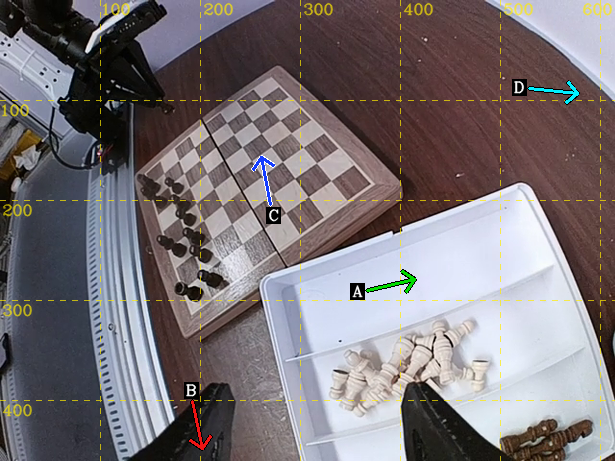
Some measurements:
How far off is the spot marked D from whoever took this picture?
317 mm
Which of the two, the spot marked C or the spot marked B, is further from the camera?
the spot marked C
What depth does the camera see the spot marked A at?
300 mm
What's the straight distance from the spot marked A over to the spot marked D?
353 mm
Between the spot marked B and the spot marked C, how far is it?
351 mm
